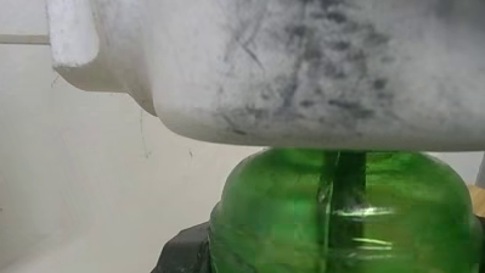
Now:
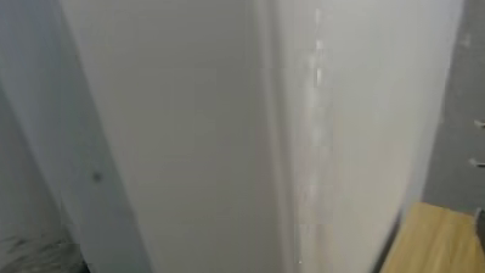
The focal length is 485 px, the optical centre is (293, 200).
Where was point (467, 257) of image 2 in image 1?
hidden
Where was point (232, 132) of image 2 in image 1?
out of view
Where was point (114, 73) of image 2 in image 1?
out of view
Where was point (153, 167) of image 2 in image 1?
out of view
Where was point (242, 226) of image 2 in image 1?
out of view
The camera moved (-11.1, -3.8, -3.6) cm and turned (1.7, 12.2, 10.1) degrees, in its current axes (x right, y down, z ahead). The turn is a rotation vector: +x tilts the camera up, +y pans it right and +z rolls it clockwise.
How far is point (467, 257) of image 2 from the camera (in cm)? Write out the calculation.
In image 1: hidden, so can't triangulate
Depth: about 50.4 cm
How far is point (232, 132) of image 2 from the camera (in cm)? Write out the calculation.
In image 1: out of view, so can't triangulate
Depth: about 5.5 cm
